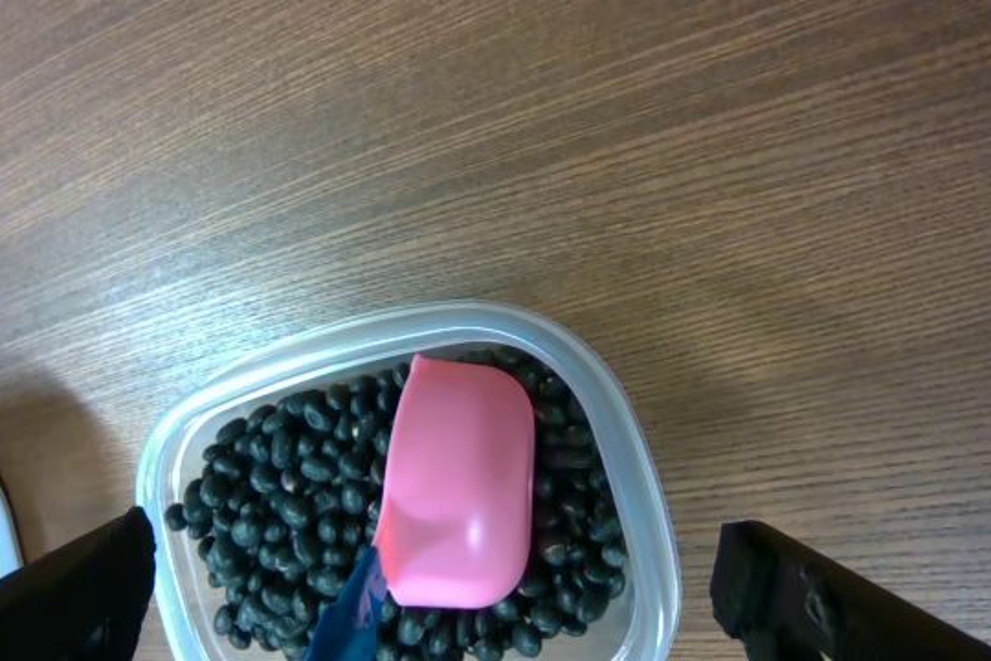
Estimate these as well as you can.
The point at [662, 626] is 7.2 cm above the table.
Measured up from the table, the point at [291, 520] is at 6.2 cm.
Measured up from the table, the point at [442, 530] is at 7.8 cm.
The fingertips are 13.4 cm off the table.
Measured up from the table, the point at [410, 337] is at 7.2 cm.
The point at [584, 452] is 4.1 cm above the table.
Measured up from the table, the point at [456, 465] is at 7.2 cm.
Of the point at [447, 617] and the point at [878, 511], the point at [447, 617] is higher.
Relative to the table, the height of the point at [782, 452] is 0.0 cm.
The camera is 22.1 cm above the table.
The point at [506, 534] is 6.8 cm above the table.
